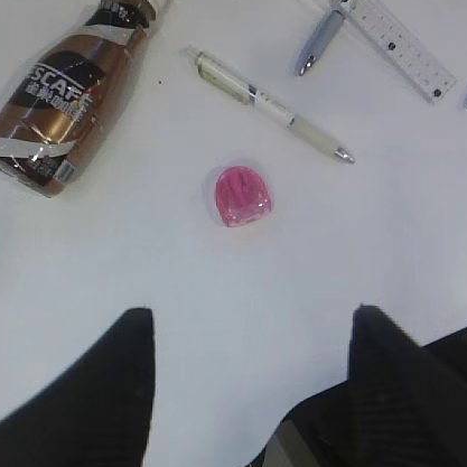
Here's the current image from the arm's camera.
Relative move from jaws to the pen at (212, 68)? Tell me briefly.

Approximately 0.026 meters left, 0.018 meters up and 0.311 meters forward.

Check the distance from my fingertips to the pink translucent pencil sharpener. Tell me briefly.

About 0.268 meters from the pink translucent pencil sharpener.

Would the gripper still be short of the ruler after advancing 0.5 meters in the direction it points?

No.

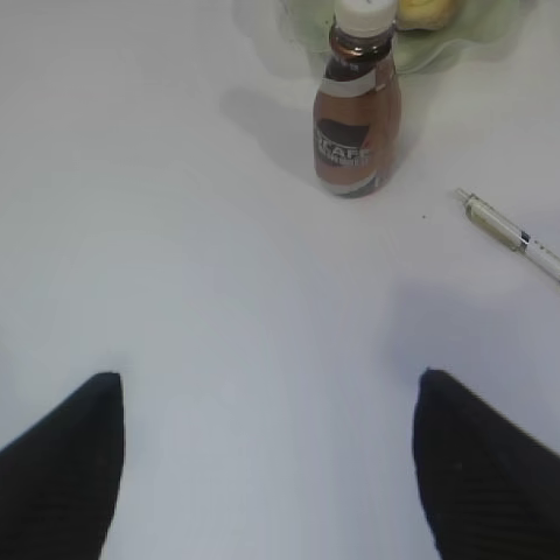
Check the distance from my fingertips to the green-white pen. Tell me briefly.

About 0.338 meters from the green-white pen.

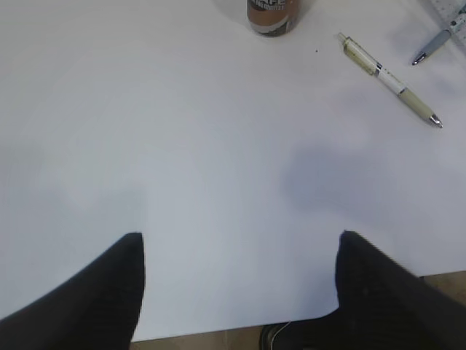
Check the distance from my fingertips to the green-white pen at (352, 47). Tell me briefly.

About 0.344 meters from the green-white pen at (352, 47).

